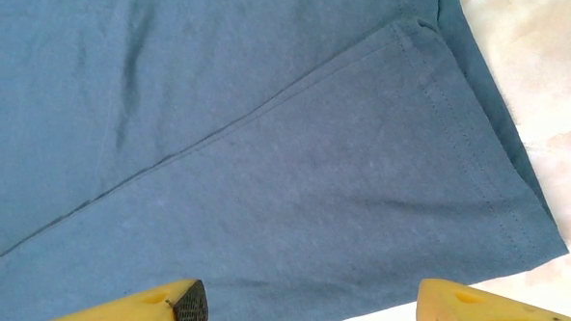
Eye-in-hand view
* **left or right from the gripper to the cloth at 256,108:** left
* **the cloth at 256,108 offset from the fingertips along pointing direction (inches):** 5.5
